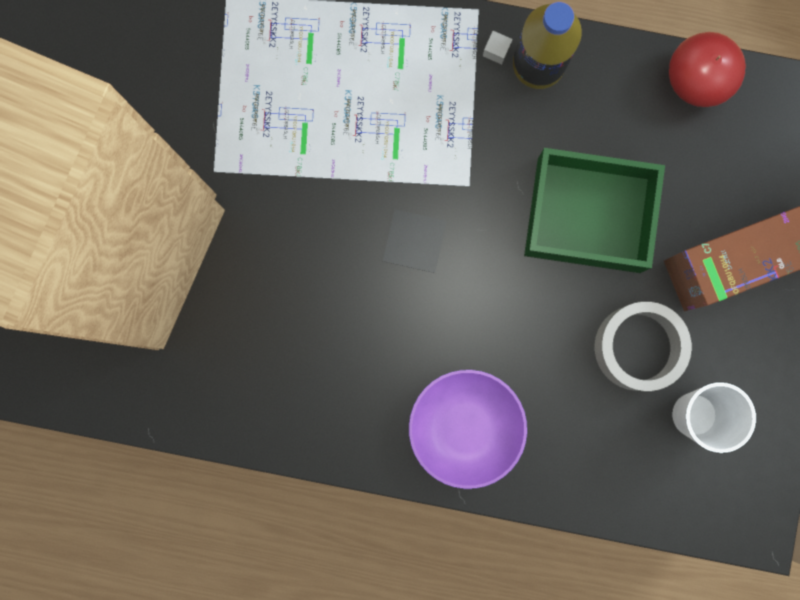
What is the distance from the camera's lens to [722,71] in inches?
46.82

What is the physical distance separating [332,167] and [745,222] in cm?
48.3

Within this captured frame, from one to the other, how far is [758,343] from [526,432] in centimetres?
29.1

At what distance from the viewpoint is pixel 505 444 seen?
48.05 inches

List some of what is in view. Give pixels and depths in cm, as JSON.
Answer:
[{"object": "bowl", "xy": [468, 429], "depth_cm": 122.9}, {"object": "block", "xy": [497, 47], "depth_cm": 124.3}]

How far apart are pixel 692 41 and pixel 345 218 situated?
43.7 centimetres

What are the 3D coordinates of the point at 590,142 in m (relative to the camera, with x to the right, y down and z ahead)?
(0.222, -0.183, 1.259)

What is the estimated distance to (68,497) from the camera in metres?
2.03

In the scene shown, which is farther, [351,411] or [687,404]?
[351,411]

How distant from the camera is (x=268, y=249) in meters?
1.25

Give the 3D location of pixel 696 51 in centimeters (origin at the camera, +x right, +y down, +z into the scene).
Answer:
(32.8, -27.5, 119.5)

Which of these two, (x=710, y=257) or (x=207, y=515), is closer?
(x=710, y=257)

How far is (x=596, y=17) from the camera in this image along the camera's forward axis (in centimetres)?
210.1

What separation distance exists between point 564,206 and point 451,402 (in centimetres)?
26.1

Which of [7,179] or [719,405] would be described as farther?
[719,405]

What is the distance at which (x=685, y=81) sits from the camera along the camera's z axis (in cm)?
120.5

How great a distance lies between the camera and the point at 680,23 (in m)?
2.10

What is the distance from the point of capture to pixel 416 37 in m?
1.27
